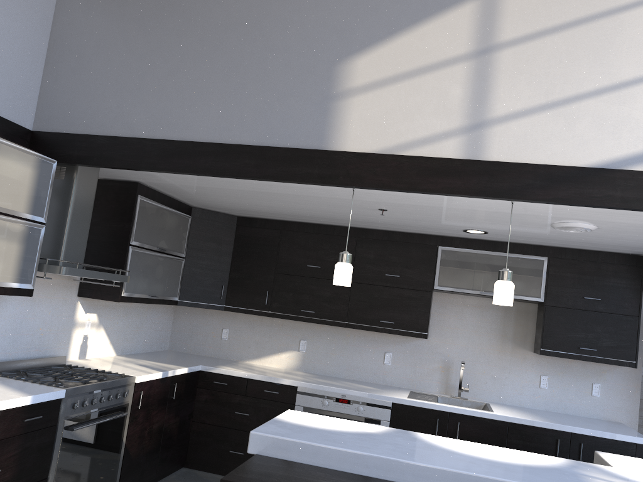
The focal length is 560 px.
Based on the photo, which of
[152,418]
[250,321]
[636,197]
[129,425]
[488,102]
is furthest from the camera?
[250,321]

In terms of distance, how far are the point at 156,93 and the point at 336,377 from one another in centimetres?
306

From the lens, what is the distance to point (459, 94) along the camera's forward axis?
299cm

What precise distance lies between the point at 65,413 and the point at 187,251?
212cm

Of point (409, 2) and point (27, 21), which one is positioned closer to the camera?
point (409, 2)

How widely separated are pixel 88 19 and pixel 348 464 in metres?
3.12

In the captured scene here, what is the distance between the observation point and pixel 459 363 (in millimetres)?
5043

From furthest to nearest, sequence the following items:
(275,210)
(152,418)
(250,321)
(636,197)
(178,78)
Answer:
(250,321)
(275,210)
(152,418)
(178,78)
(636,197)

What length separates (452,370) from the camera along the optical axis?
16.6 feet

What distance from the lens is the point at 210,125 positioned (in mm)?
3289

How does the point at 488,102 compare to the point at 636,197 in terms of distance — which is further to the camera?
the point at 488,102

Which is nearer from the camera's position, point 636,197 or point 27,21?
point 636,197

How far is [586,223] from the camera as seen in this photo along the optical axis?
3.61 m

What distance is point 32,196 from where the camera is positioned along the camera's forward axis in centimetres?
316

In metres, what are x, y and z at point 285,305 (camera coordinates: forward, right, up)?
(5.11, -0.33, -0.51)

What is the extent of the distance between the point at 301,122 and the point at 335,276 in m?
0.90

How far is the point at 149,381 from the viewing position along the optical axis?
4032mm

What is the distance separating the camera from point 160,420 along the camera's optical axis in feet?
14.0

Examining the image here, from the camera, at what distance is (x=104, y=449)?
11.7 ft

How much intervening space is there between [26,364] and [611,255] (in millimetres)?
4452

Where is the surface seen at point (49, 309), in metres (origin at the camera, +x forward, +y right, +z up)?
(3.91, -1.91, -0.42)

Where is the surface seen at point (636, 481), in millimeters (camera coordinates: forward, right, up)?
(2435, 1377, -1013)

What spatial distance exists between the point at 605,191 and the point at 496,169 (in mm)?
530
